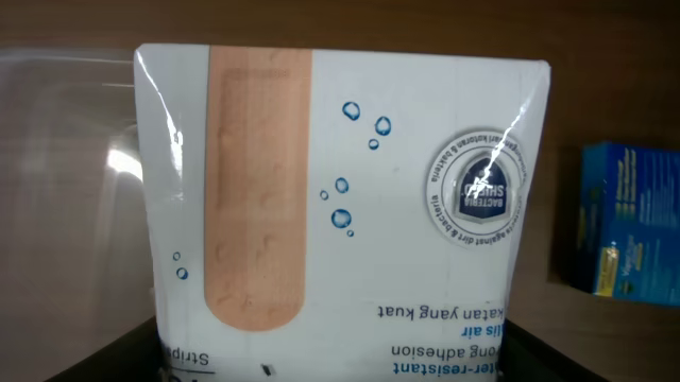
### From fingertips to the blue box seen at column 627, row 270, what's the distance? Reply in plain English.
25.8 centimetres away.

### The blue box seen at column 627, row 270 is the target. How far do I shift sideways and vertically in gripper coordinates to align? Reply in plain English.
Shift 20.7 centimetres right and 8.3 centimetres down.

